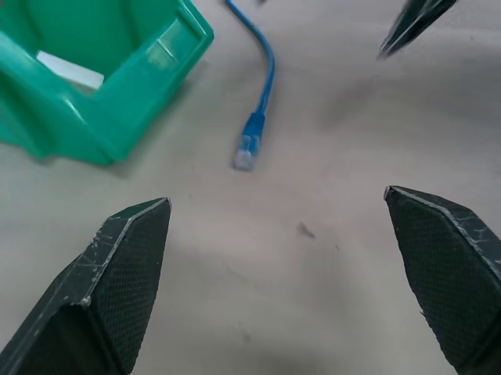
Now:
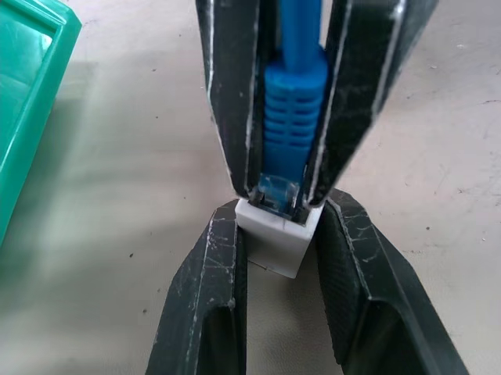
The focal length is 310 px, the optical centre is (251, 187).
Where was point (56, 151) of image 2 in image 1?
[169, 106]
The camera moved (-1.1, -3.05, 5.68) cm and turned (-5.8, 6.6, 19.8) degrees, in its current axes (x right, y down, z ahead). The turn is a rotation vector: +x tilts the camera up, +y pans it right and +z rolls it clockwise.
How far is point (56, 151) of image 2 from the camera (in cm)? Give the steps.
Same point in image 1: (169, 106)
Lens distortion: small
Without the rotation = (169, 106) rotated by (5.8, -6.6, -19.8) degrees = (97, 110)
Shift in x = 97 - 56 = 41 px
Pixels from centre = 97 - 251 = -154 px
Depth = (focal length * move right - pixels from centre * move ahead) / shift = (310 * (-1.1) - (-154) * 5.68) / 41 = (-341 - (-874.72)) / 41 = 533.72 / 41 = 13.0 cm
